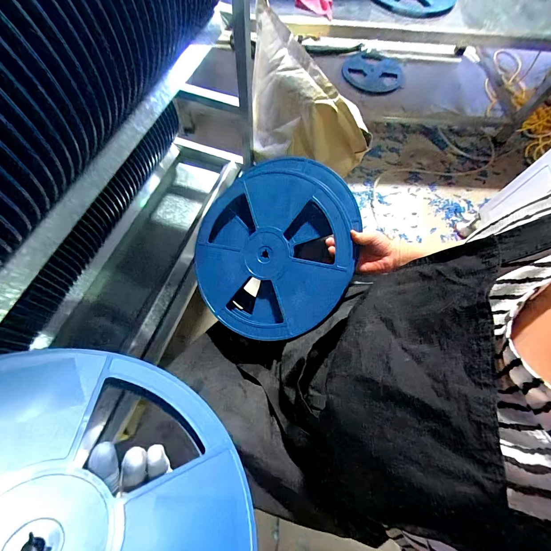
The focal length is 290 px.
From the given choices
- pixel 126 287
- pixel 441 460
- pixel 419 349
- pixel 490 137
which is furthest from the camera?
pixel 490 137

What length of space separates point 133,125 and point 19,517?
0.486 meters

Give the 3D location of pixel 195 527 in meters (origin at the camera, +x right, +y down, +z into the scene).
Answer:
(-0.067, 0.213, 0.243)

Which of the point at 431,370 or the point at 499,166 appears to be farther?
the point at 499,166

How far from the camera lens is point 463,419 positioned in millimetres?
183

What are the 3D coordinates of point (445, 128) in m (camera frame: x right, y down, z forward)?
(0.716, -0.620, 1.215)

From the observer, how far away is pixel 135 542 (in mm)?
220

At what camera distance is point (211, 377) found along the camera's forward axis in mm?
541

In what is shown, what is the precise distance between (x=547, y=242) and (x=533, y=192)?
0.828m

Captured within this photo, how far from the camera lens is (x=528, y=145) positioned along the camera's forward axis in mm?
1189

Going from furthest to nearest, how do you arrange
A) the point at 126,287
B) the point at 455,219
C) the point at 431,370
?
the point at 455,219, the point at 126,287, the point at 431,370

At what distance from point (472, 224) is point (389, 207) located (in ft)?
0.967

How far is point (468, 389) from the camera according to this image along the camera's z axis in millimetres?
192

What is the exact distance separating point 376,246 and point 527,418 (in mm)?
377

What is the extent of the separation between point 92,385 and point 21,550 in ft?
0.414

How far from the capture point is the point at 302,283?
0.529m

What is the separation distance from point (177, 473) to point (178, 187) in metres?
0.872

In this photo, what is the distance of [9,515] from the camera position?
200 mm

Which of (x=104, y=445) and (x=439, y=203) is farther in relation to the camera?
(x=439, y=203)

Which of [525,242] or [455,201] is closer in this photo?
[525,242]

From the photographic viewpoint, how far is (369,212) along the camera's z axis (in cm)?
111.6

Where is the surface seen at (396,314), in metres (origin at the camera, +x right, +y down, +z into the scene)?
(0.123, 0.039, 0.291)

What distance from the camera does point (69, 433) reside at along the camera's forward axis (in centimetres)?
25.7
